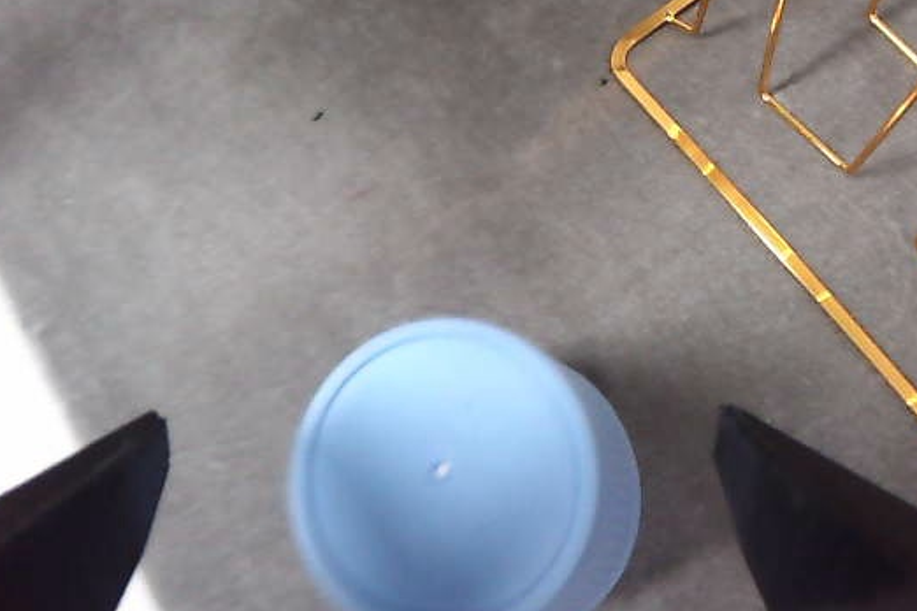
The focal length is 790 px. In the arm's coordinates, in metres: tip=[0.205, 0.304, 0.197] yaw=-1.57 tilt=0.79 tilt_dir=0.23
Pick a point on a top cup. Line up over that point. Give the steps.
Top cup: at (454, 476)
Where the gripper would land: (501, 478)
Error right in the image ≈ -0.011 m
Error up in the image ≈ 0.000 m
Image right, in the arm's axes = (cos(yaw), sin(yaw)) = (cos(-1.57), sin(-1.57)) = (0.001, -1.000)
Image up, in the arm's axes = (-sin(yaw), cos(yaw)) = (1.000, 0.001)
Move = error right × image right + error up × image up = -0.011 × (0.001, -1.000) + 0.000 × (1.000, 0.001) = (0.000, 0.011) m
Target = tip + move = (0.205, 0.304) + (0.000, 0.011) = (0.205, 0.315) m
Distance to move = √(0.000² + 0.011²) = 0.011 m
Already lined up (within 0.02 m)? 0.011 < 0.02, so yes
